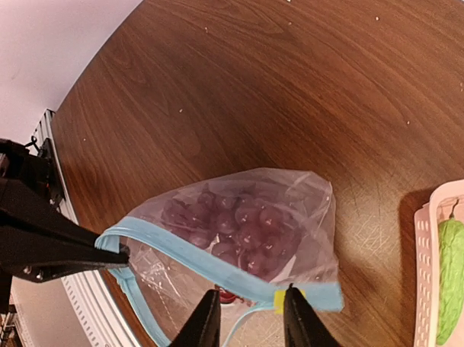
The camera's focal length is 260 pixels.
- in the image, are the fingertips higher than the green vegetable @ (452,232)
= no
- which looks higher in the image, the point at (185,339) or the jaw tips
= the jaw tips
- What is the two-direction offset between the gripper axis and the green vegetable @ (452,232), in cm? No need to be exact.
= 18 right and 4 down
